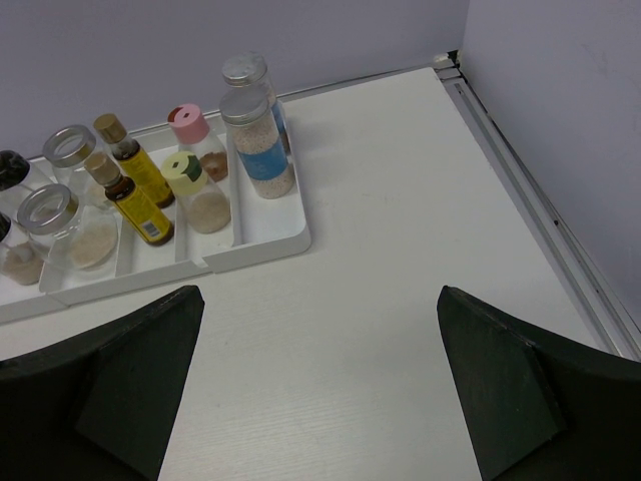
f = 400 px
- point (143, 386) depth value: 4.1 inches
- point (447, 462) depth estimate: 14.3 inches
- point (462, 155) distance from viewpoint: 22.0 inches
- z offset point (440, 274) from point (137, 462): 14.4 inches
